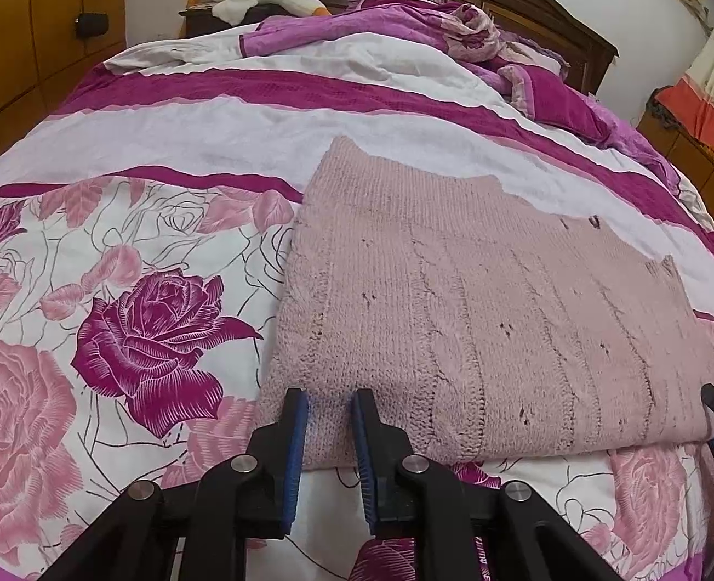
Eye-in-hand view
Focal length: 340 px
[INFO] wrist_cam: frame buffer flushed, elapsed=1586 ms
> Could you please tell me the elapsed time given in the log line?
1586 ms
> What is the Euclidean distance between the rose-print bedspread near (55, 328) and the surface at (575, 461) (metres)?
approximately 0.288 m
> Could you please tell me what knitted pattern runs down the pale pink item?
Raised cable-knit columns
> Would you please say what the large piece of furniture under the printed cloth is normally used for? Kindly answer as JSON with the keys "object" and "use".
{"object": "bed", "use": "sleeping or resting"}
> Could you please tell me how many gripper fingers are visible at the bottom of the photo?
There are two gripper fingers visible.
